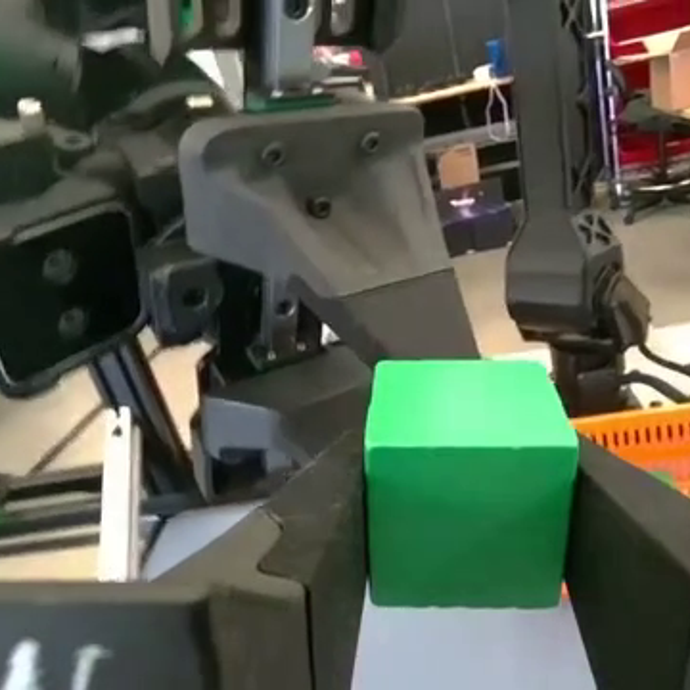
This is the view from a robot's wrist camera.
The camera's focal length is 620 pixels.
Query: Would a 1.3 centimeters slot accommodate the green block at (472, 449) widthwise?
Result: No
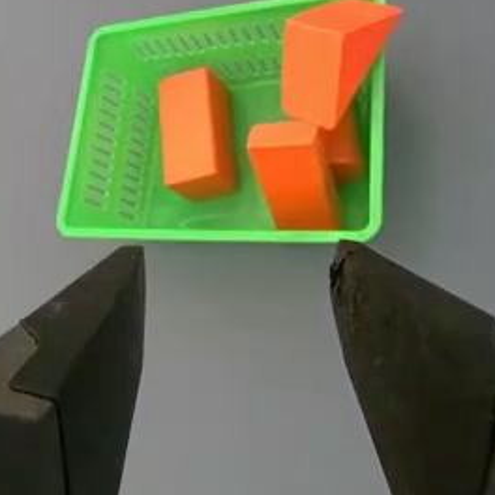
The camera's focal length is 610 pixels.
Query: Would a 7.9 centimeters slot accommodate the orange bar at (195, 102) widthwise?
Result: Yes
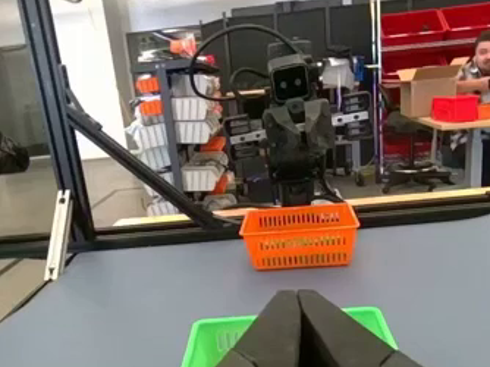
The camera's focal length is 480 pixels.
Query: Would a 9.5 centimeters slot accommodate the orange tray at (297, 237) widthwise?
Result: No
